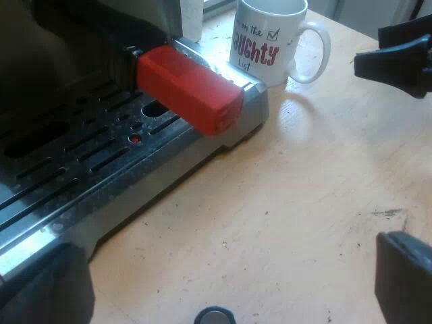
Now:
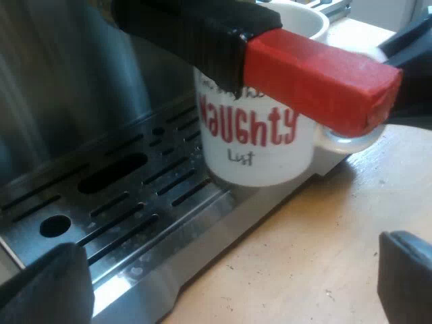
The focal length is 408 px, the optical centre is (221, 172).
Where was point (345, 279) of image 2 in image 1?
[240, 233]
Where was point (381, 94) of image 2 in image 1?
[224, 108]
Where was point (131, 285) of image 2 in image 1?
[52, 238]
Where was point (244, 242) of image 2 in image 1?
[158, 202]
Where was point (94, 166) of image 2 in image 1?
[20, 132]
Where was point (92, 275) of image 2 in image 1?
[19, 230]
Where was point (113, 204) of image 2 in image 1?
[37, 169]
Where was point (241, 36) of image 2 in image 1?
[133, 52]
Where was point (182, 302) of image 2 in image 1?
[101, 253]
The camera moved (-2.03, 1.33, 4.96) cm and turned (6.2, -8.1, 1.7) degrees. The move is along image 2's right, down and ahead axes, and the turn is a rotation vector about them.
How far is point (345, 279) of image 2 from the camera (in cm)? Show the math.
Same point in image 1: (240, 233)
Lens distortion: small
Without the rotation = (240, 233) rotated by (-6.2, 8.1, -1.7) degrees = (302, 279)
Parallax in x = 302 - 345 = -43 px
Pixels from centre = 302 - 221 = 81 px
Depth = (focal length * move right - pixels from centre * move ahead) / parallax = (408 * (-2.03) - 81 * 4.96) / (-43) = (-828.24 - 401.76) / (-43) = -1230 / (-43) = 28.6 cm
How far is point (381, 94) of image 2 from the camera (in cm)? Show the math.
Same point in image 1: (224, 108)
Lens distortion: small
Without the rotation = (224, 108) rotated by (-6.2, 8.1, -1.7) degrees = (281, 151)
Parallax in x = 281 - 381 = -100 px
Pixels from centre = 281 - 221 = 60 px
Depth = (focal length * move right - pixels from centre * move ahead) / parallax = (408 * (-2.03) - 60 * 4.96) / (-100) = (-828.24 - 297.6) / (-100) = -1125.84 / (-100) = 11.3 cm
